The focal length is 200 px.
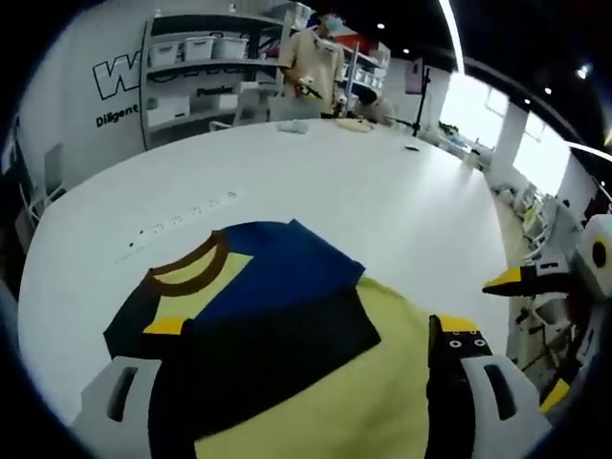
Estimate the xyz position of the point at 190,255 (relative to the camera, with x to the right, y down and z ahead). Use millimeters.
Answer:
(-171, 38, 252)

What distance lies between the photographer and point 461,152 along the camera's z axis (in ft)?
7.075

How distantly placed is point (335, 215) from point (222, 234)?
204 millimetres

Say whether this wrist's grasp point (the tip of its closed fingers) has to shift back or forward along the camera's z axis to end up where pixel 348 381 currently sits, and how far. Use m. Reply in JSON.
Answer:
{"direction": "forward", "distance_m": 0.037}

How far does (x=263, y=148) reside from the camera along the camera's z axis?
0.626 m

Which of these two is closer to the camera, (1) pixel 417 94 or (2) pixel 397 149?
(2) pixel 397 149

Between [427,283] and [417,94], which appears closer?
[427,283]

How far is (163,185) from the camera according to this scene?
0.393 metres

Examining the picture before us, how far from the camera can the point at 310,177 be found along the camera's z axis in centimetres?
49.1

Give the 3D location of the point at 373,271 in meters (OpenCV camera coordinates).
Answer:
(0.093, 0.061, 0.284)

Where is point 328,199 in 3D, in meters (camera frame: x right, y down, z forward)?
(0.038, -0.063, 0.422)

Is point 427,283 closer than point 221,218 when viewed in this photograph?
Yes

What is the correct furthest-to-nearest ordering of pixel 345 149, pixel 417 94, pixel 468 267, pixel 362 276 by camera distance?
pixel 417 94
pixel 345 149
pixel 468 267
pixel 362 276

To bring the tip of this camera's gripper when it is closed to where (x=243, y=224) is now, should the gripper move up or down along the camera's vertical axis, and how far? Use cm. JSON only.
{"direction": "up", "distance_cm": 5.8}

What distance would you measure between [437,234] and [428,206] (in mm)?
127

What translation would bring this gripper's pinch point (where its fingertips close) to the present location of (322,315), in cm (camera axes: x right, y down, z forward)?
(1.7, 4.8, 9.4)

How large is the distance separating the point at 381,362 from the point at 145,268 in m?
0.335

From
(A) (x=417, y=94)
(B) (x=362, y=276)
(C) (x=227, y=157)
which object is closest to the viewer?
(B) (x=362, y=276)

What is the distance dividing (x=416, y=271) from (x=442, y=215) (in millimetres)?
253

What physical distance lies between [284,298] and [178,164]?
525 mm

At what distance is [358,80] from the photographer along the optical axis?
9.446 feet

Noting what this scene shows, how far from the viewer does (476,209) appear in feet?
1.751

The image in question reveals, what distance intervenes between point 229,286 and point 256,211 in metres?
0.163

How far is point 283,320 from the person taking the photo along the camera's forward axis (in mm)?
206

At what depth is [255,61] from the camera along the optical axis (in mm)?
1515

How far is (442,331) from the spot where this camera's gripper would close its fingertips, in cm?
8.3

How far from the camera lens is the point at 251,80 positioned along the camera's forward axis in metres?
2.184
